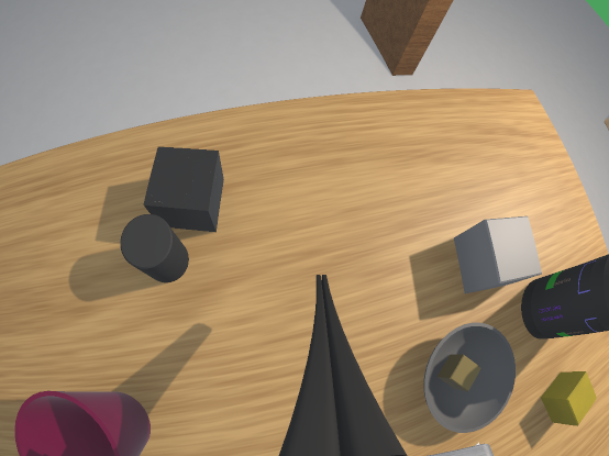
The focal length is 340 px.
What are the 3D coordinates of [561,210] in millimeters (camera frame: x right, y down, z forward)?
(315, -18, 333)

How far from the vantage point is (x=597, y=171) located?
4.814 ft

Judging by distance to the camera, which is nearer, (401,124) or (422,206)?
(422,206)

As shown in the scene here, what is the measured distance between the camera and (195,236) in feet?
0.884

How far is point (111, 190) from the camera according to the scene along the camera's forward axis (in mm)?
271

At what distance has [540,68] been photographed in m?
1.683

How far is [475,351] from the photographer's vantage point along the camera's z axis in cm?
26.2

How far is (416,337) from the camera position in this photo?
0.266m

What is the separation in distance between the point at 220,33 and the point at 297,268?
59.00 inches

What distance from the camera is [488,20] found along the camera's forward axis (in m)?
1.764

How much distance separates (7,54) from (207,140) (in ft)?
6.717

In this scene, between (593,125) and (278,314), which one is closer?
(278,314)

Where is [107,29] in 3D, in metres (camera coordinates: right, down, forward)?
(-1.018, -1.007, 1.321)

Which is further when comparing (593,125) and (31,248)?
(593,125)

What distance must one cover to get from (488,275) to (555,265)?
14.5 centimetres

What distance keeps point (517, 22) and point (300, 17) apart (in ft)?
5.632

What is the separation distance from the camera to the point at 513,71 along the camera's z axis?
1.602 m
